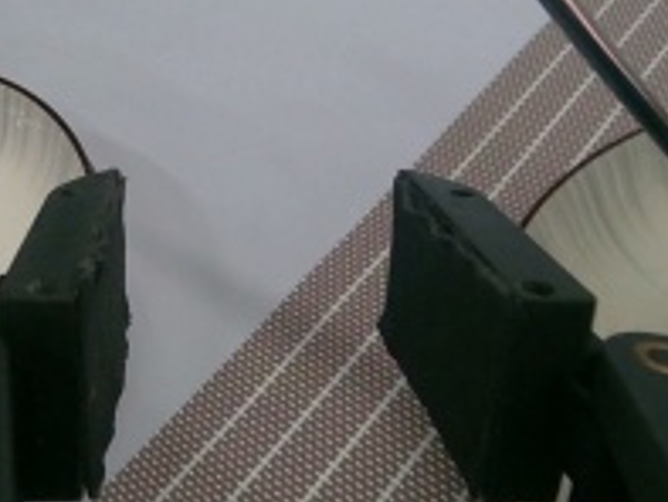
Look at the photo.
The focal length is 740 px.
By how much does the camera's distance to point <235, 235> exceed its distance to point <517, 259>, in inches? Just the number.
Answer:
5.4
By how much does the camera's distance to point <201, 161> exceed its distance to point <103, 286>, in inches? Just the number.
Answer:
6.2
By how much does the camera's distance to point <147, 398> exceed its distance to the thin metal utensil near <601, 42>, in inches? Just the number.
Answer:
2.6
